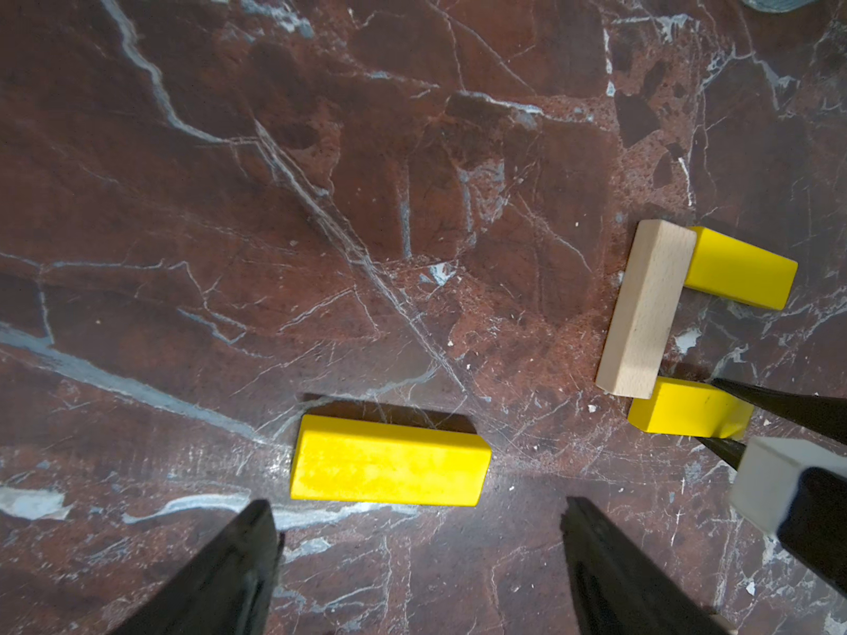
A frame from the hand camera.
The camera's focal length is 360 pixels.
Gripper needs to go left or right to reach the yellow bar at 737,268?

Right.

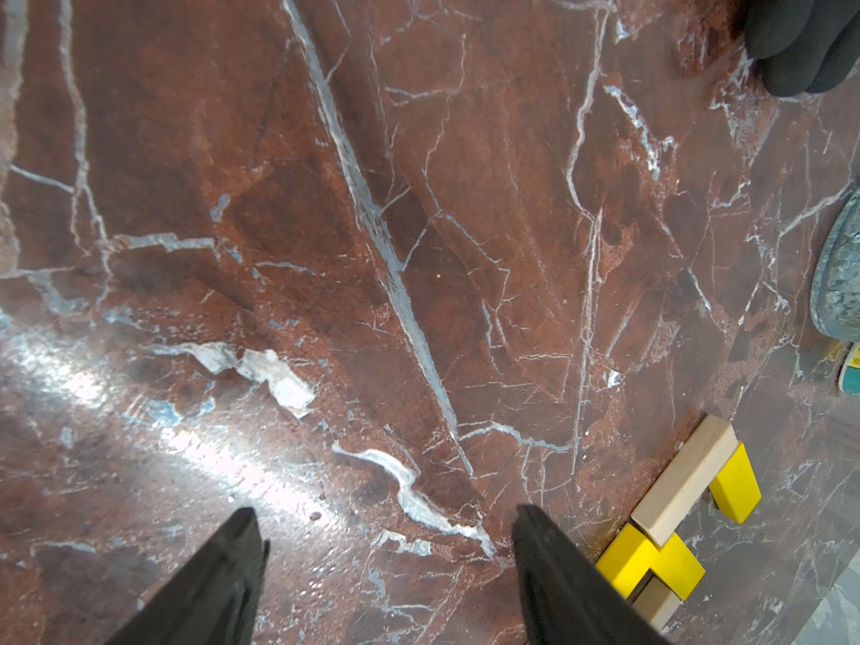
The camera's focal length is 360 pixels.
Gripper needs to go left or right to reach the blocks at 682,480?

Right.

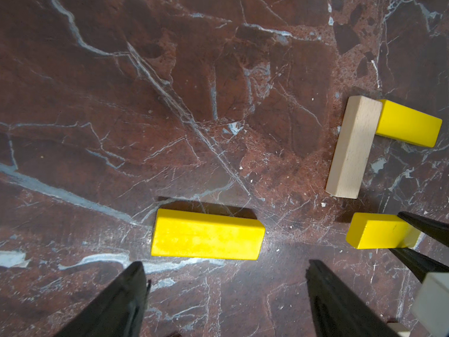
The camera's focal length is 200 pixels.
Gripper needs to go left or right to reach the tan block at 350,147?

Right.

